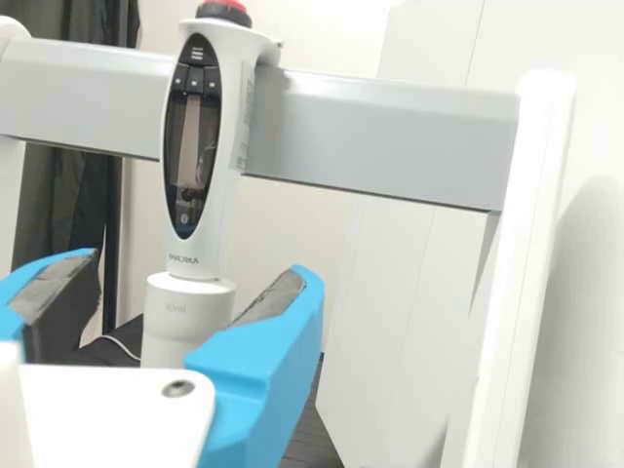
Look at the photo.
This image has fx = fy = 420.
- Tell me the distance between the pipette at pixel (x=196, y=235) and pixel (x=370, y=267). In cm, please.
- Around 25.3 cm.
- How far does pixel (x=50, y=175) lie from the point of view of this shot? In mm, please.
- Around 1017 mm.
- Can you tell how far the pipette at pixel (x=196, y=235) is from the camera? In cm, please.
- Around 17.1 cm.
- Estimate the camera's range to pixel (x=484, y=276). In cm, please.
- Around 18.5 cm.
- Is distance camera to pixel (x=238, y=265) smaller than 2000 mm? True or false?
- True.
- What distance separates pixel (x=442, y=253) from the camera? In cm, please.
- Around 29.4 cm.
